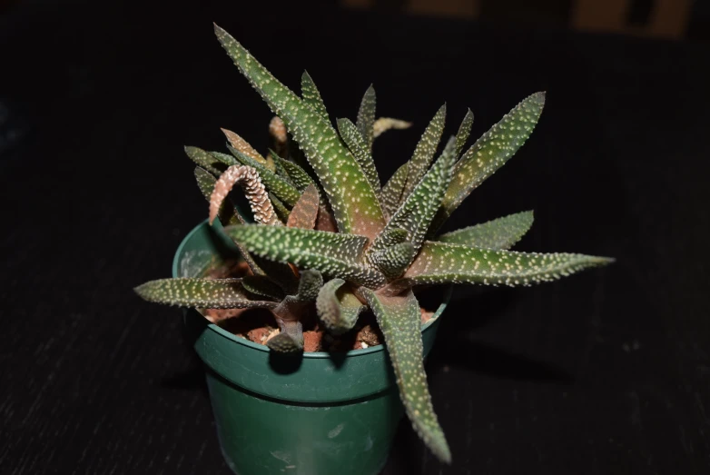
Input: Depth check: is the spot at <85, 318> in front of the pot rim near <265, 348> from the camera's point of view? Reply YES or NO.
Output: NO
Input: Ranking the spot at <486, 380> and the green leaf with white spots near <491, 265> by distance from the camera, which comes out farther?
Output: the spot at <486, 380>
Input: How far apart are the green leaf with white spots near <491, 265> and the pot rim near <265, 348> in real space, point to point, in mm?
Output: 86 millimetres
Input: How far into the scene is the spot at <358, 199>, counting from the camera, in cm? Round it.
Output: 38 centimetres
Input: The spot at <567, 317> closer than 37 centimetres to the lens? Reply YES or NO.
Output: NO
